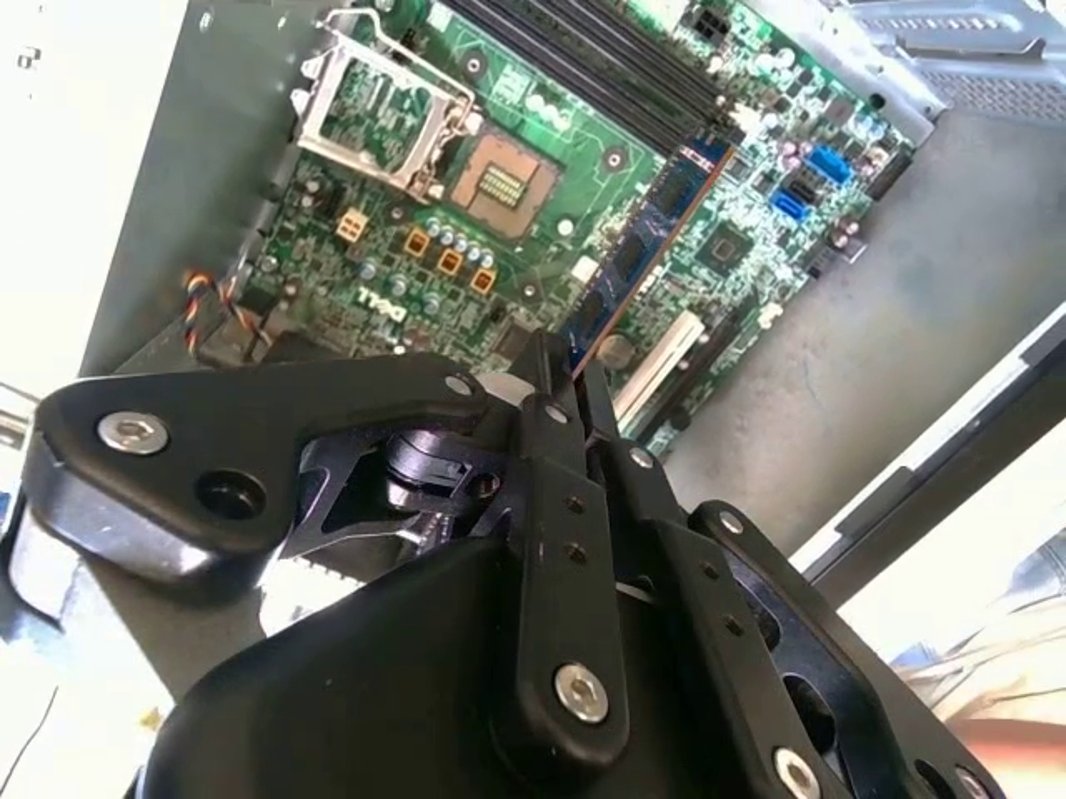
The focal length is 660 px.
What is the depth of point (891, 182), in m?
0.311
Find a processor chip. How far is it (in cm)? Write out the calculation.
Location: (505, 183)
Edges: (466, 163), (541, 207)
Size in pixels = sqrt((541 - 466)**2 + (207 - 163)**2) = 87 px
Physical size ~ 4.0 cm
Depth = focal length * physical size / size in pixels = 660 * 4.0 / 87 = 30.3 cm
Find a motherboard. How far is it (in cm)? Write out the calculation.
Location: (487, 140)
Edges: (294, 101), (825, 267)
Size in pixels = sqrt((825 - 294)**2 + (267 - 101)**2) = 556 px
Physical size ~ 25.6 cm
Depth = focal length * physical size / size in pixels = 660 * 25.6 / 556 = 30.4 cm
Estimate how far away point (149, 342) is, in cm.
24.9
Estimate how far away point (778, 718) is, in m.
0.069
